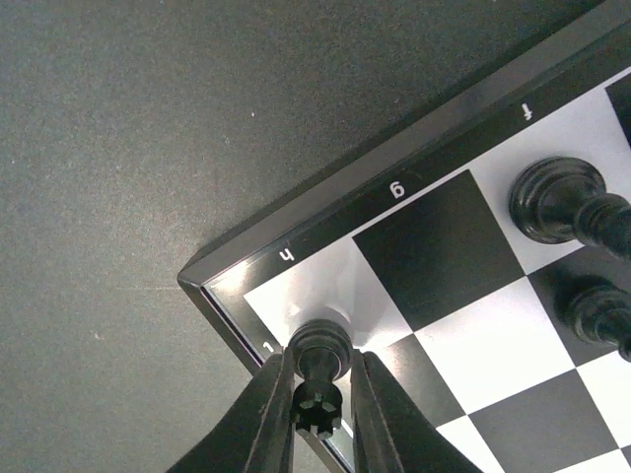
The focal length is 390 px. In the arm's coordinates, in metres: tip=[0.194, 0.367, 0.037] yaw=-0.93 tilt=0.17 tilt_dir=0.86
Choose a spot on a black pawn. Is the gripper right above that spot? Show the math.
Black pawn: at (562, 204)
Spot straight below the gripper: (322, 371)
Offset right in the image: about 0.048 m
Offset up in the image: about 0.043 m
Image right, in the arm's axes = (cos(yaw), sin(yaw)) = (cos(-0.93), sin(-0.93)) = (0.598, -0.802)
Image up, in the arm's axes = (-sin(yaw), cos(yaw)) = (0.802, 0.598)
Move = offset right * image right + offset up * image up = 0.048 * (0.598, -0.802) + 0.043 * (0.802, 0.598) = (0.063, -0.013) m
Target = tip + move = (0.194, 0.367) + (0.063, -0.013) = (0.257, 0.354) m
Distance to move = sqrt(0.063^2 + (-0.013)^2) = 0.064 m
Lined up (within 0.02 m)? 0.064 >= 0.02, so no
